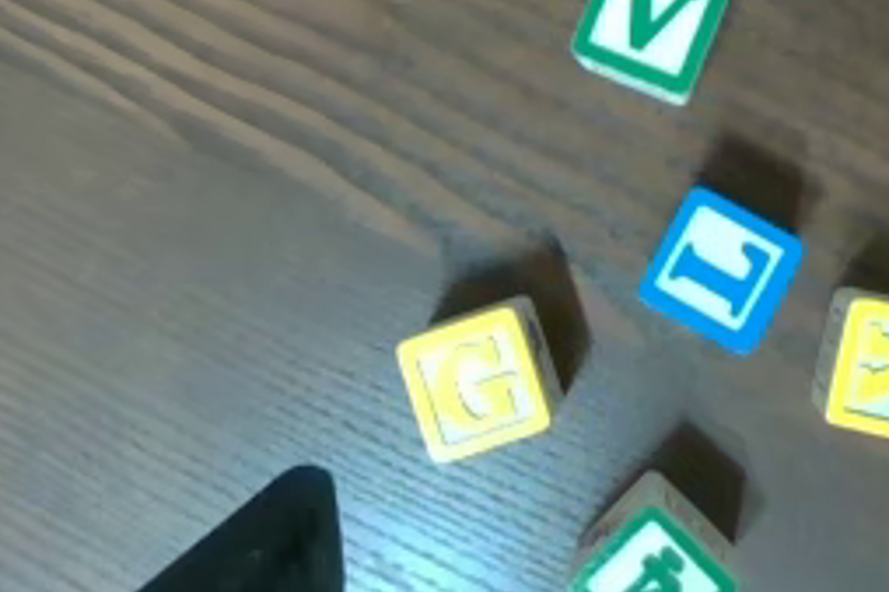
<question>Centring the blue cube at (726,264) horizontally in the frame: does it need to travel right or left?</question>
<answer>left</answer>
<question>Pick the yellow block at (477,362) as your reference: is the blue cube at (726,264) to the left or to the right in the frame?</question>
<answer>right</answer>
<question>Is the width of the yellow block at (477,362) greater than 0.01 m? True or false?</question>
<answer>True</answer>
<question>Is the blue cube at (726,264) broader than 0.07 m? True or false?</question>
<answer>False</answer>
<question>In the image, should the yellow block at (477,362) move up or down to reach the blue cube at (726,264)?</question>
<answer>up</answer>
